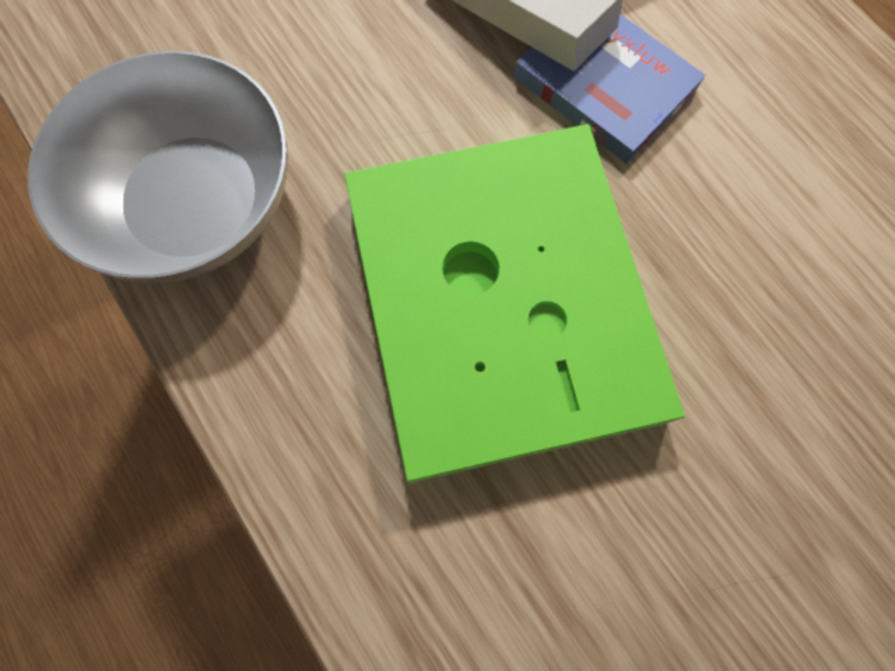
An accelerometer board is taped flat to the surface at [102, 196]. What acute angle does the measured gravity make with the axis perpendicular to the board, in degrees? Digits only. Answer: 40
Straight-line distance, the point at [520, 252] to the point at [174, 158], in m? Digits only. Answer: 0.245
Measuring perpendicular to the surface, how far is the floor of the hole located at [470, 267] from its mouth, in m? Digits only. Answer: 0.017
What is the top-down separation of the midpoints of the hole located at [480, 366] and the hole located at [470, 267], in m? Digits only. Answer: 0.062
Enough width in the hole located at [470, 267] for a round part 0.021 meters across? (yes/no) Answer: yes
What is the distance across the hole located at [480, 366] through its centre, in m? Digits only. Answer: 0.006
